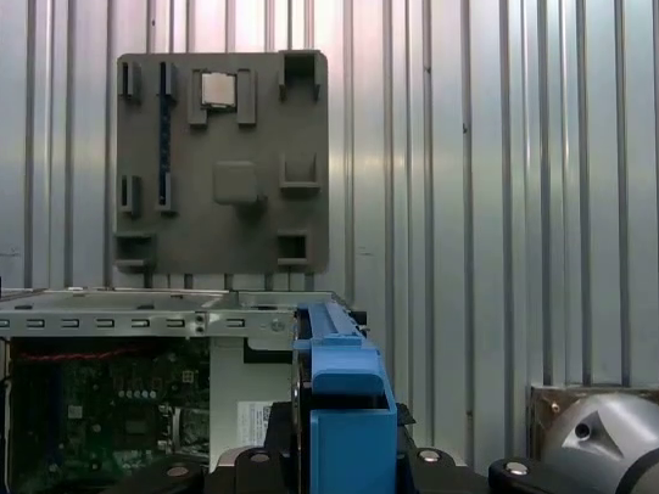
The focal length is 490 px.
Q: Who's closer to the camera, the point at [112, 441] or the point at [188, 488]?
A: point at [188, 488]
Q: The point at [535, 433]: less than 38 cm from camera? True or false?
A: false
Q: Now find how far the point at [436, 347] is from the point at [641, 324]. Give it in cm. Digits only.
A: 21.1
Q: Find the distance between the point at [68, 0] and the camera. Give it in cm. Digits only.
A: 46.9
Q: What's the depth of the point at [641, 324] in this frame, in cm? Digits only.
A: 50.3
